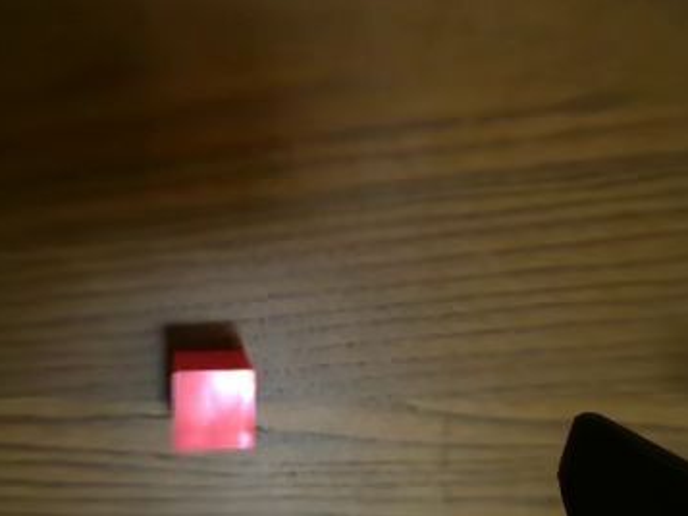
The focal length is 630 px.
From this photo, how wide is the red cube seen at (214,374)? about 2.7 centimetres
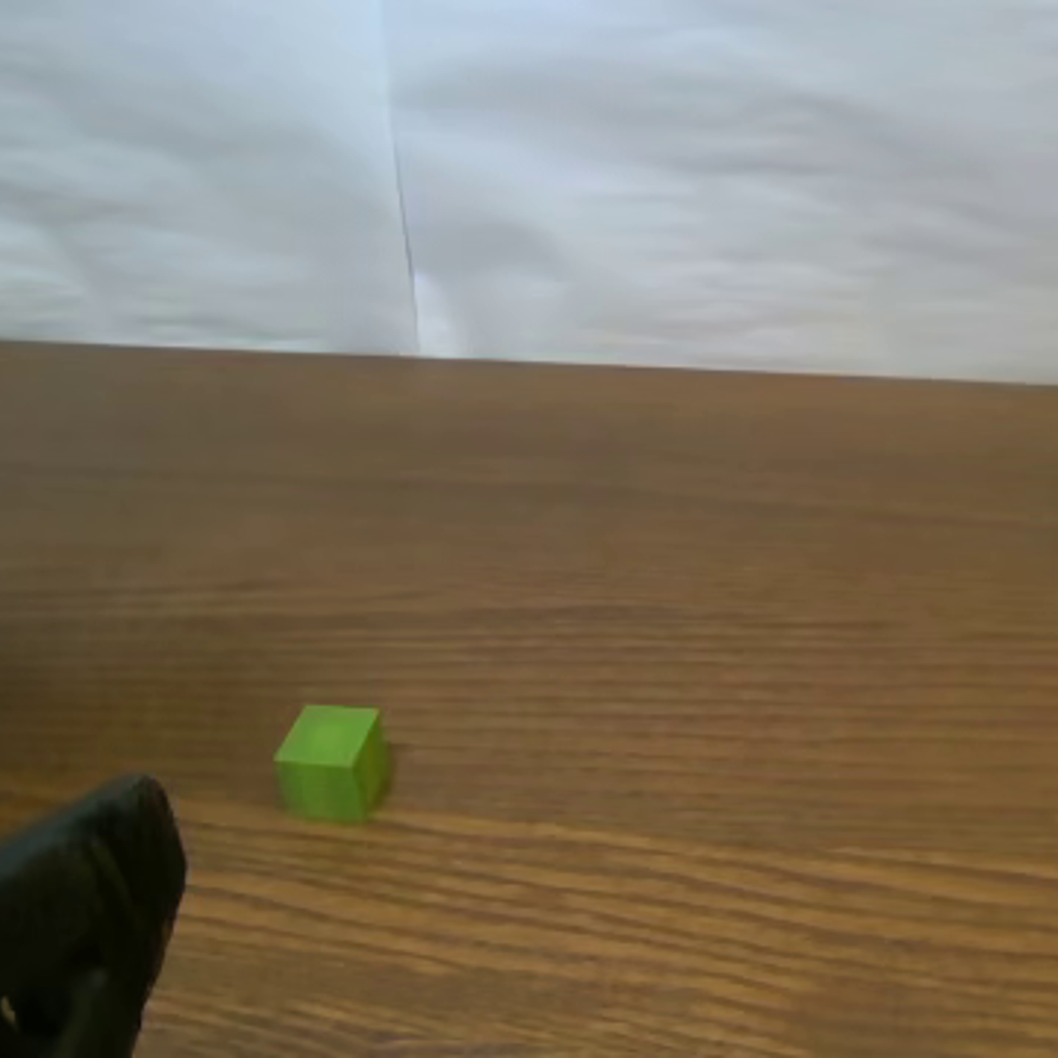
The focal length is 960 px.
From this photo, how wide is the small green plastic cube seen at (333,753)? about 3.6 centimetres
